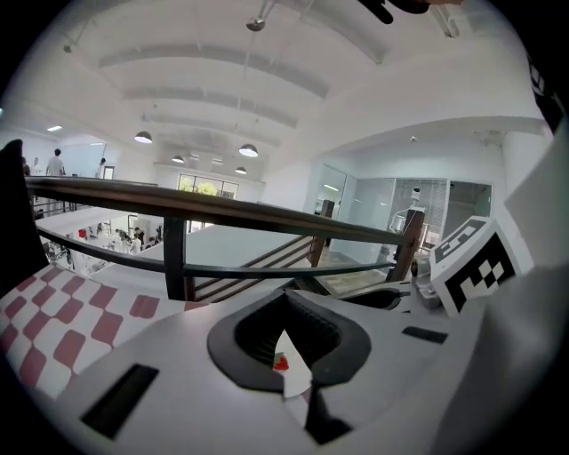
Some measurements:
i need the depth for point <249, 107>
approx. 300.9 centimetres
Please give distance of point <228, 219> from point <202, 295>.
approx. 214.1 centimetres
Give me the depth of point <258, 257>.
approx. 192.7 centimetres
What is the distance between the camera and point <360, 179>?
approx. 363.6 centimetres
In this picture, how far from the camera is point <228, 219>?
approx. 34.8 centimetres
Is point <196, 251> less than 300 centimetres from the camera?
yes
